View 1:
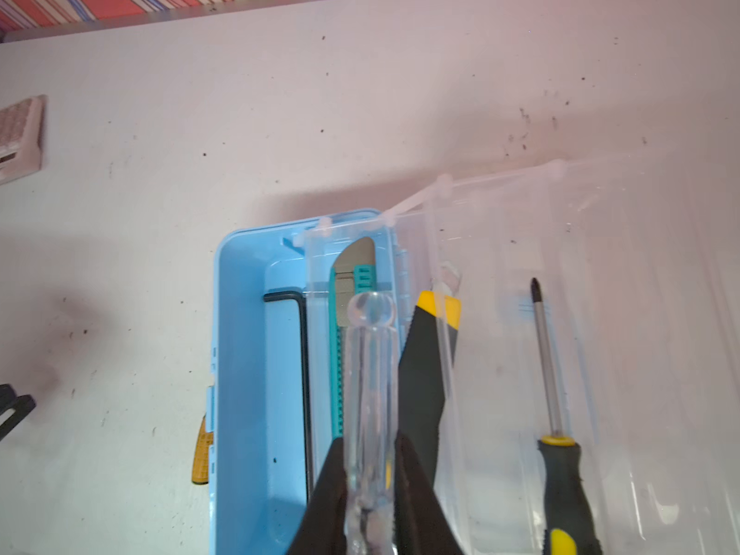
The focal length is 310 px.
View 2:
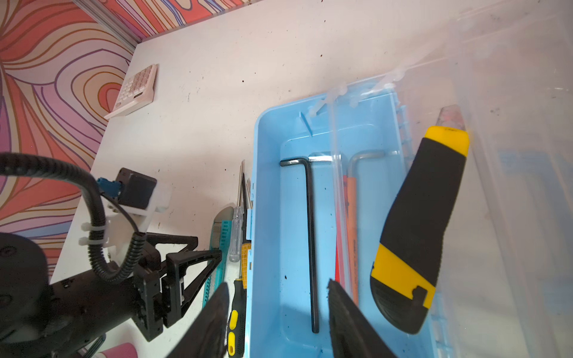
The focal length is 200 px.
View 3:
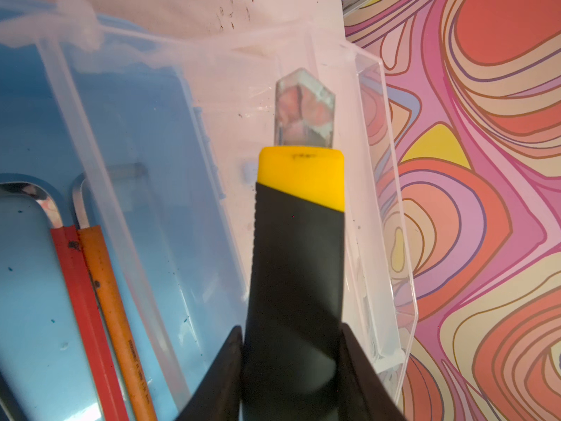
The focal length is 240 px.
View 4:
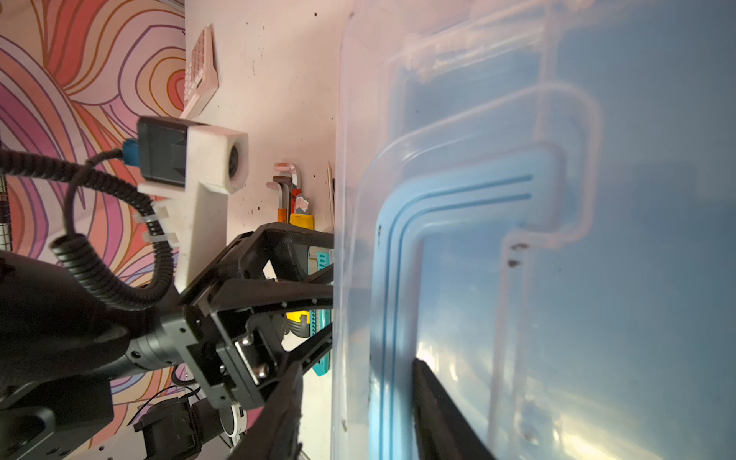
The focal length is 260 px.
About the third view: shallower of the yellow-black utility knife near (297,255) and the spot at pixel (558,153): The yellow-black utility knife near (297,255)
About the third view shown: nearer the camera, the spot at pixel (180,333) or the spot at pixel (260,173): The spot at pixel (260,173)
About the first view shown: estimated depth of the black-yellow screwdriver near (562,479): 145 mm
